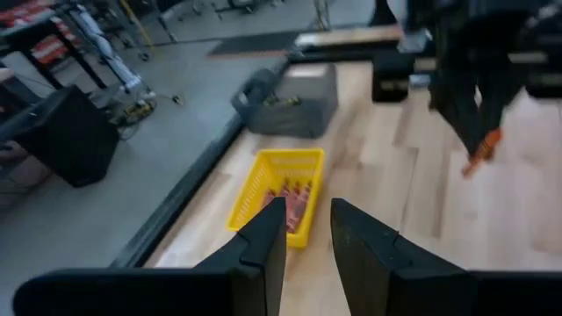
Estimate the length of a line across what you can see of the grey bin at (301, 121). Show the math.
Real size ≈ 21.2 cm
Edges: (234, 96), (337, 102)
Size in pixels = √((337 − 234)² + (102 − 96)²) = 103 px
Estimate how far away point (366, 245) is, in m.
0.07
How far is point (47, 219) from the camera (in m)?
2.08
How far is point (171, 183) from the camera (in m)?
1.94
